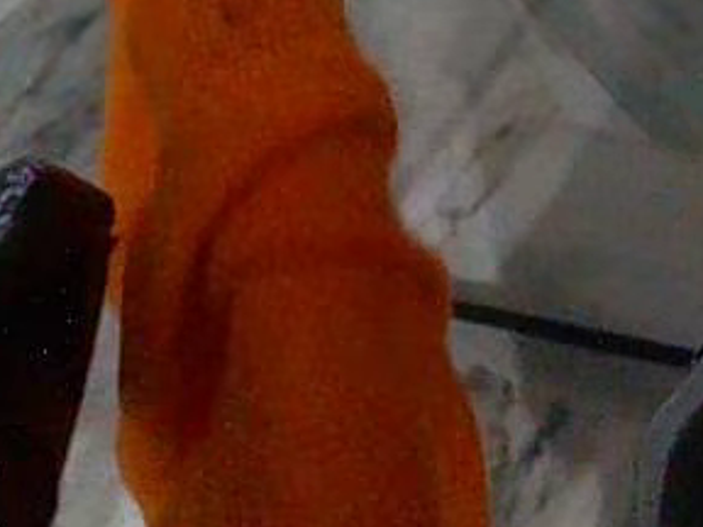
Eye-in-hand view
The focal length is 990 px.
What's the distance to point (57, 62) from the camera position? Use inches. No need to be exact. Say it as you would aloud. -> forty-one inches
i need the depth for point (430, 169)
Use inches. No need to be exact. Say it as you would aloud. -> thirty-seven inches
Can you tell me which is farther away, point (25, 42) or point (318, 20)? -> point (25, 42)
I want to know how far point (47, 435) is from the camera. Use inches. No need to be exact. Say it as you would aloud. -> three inches
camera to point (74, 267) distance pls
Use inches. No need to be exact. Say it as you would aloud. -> three inches
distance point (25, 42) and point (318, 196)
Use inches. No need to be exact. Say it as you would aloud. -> forty-two inches
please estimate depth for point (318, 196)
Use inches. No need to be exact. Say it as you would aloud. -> four inches
